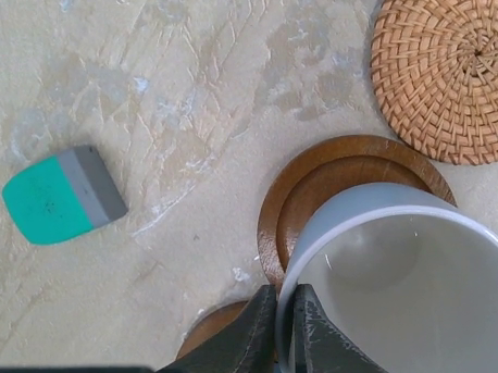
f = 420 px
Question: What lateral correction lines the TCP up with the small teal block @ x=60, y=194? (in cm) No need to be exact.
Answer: left 12 cm

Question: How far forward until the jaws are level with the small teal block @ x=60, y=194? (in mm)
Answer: 77 mm

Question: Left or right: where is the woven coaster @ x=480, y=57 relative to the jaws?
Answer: right

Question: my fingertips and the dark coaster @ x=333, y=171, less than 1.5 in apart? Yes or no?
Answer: no

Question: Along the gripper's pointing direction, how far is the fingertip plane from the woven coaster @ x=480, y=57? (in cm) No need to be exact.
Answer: 12 cm

